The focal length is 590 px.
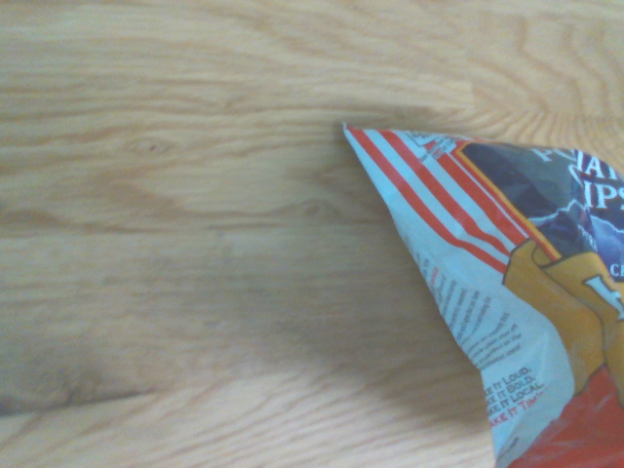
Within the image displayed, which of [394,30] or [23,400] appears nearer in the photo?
[23,400]

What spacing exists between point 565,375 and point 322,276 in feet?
0.290

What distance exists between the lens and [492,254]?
18.4 cm

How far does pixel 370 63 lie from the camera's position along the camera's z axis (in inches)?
9.78

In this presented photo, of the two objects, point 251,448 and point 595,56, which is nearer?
point 251,448

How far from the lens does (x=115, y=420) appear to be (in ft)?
0.583

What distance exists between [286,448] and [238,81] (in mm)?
132

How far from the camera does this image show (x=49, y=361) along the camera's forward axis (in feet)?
0.573

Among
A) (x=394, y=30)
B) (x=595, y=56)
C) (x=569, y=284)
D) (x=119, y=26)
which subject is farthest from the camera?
(x=595, y=56)

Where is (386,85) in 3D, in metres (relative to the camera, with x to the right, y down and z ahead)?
(0.031, -0.060, 0.249)

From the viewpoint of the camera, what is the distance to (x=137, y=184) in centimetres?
19.8

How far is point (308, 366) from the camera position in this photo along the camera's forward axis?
0.206 meters

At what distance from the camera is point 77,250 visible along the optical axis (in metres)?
0.185

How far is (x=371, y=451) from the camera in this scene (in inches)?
8.16

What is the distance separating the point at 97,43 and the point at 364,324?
0.136 meters

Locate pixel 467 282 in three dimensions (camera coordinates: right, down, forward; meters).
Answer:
(0.050, 0.017, 0.190)

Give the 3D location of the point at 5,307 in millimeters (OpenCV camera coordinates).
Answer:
(-90, 23, 174)

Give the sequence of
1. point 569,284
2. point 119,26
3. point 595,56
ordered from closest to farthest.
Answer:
point 569,284, point 119,26, point 595,56

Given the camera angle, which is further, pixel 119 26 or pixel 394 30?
pixel 394 30

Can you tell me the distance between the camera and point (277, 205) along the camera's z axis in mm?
216

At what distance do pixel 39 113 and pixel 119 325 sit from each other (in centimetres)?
7.3

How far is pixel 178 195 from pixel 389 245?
8.3 cm

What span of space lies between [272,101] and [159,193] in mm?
58
